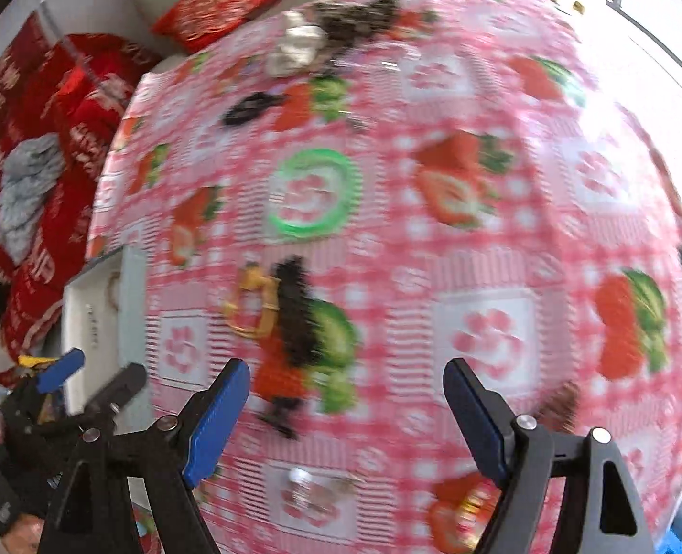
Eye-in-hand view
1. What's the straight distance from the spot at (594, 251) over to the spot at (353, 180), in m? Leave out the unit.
0.194
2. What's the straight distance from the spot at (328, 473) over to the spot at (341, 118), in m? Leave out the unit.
0.296
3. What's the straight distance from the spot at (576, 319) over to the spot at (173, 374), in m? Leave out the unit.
0.337
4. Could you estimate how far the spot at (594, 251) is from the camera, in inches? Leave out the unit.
6.0
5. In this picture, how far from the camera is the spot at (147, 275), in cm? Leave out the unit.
27.9
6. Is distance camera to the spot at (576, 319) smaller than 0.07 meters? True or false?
False.
